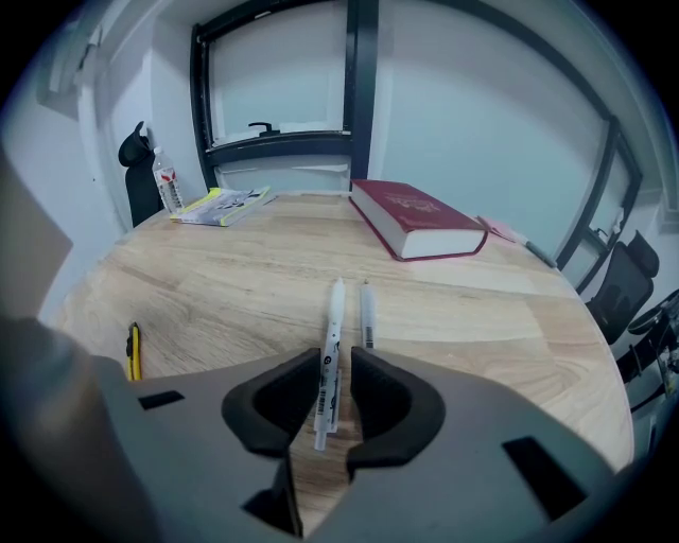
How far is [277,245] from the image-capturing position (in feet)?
0.766

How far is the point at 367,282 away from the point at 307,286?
0.219 feet

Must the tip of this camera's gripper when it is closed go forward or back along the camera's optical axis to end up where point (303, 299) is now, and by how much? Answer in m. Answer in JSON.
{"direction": "forward", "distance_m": 0.052}

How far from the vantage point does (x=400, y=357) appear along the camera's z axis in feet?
0.282

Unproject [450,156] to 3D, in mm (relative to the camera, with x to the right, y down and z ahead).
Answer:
(547, -544, 585)

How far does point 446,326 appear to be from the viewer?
0.446 feet

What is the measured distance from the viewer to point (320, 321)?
140 mm

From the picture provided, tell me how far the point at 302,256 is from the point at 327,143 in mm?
692

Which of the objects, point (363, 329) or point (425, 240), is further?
point (425, 240)

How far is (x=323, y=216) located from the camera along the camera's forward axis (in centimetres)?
31.8

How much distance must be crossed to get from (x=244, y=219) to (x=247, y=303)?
24.3cm

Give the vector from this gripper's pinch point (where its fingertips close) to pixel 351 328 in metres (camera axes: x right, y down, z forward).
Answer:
(0.020, 0.000, 0.030)

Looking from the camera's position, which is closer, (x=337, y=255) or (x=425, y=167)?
(x=337, y=255)

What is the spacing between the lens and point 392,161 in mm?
673

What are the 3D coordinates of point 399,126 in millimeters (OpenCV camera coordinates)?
(283, -647, 560)

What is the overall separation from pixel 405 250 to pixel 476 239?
14.5 centimetres

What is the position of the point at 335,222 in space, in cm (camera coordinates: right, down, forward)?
(-0.3, -8.9, 29.8)

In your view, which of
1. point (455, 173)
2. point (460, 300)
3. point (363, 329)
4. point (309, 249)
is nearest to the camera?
point (363, 329)

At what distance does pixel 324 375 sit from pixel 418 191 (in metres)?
0.422

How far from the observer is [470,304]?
15.4cm

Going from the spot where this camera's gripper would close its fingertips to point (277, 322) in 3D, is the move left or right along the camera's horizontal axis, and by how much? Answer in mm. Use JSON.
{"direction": "left", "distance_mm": 48}

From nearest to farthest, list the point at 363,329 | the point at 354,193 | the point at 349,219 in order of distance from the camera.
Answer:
the point at 363,329 < the point at 349,219 < the point at 354,193

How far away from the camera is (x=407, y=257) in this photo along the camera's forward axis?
20.8 cm

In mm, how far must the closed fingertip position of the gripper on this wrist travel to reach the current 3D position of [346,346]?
25

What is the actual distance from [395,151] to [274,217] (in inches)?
27.17

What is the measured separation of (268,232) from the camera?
0.863 ft

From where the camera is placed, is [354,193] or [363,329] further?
[354,193]
